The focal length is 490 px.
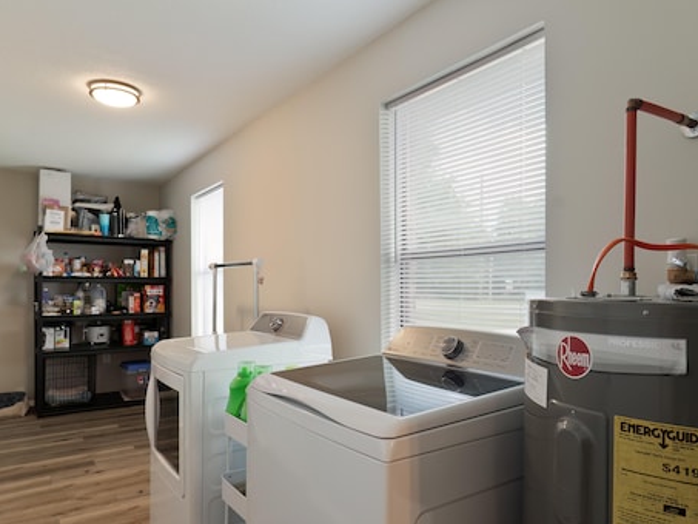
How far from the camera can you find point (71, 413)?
14.8 ft

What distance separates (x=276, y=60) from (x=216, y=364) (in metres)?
1.48

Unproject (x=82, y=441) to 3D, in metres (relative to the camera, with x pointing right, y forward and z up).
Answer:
(-2.05, 3.73, -1.38)

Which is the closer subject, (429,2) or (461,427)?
(461,427)

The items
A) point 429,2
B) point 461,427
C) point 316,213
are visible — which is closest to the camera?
point 461,427

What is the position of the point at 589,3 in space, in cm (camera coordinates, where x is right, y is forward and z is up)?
(69, 140, 74)

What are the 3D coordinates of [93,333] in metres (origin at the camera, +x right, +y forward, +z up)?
(-2.54, 4.84, -0.72)

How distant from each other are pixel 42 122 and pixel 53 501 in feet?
7.94

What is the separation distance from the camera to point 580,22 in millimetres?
1426

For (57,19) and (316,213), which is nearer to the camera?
(57,19)

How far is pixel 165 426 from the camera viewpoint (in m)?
2.12

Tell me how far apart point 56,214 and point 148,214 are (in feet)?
2.58

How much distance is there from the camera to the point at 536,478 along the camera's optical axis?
3.05ft

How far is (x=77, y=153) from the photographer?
13.6 ft

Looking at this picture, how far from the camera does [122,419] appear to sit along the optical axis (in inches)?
170

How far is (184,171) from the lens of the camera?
467 cm

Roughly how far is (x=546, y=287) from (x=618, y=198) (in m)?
0.34

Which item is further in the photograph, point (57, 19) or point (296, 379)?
point (57, 19)

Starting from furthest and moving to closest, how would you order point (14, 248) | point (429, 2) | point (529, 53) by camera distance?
point (14, 248)
point (429, 2)
point (529, 53)

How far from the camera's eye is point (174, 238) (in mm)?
4982

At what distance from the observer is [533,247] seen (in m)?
1.58

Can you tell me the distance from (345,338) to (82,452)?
96.1 inches

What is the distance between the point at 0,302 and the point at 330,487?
16.3 feet
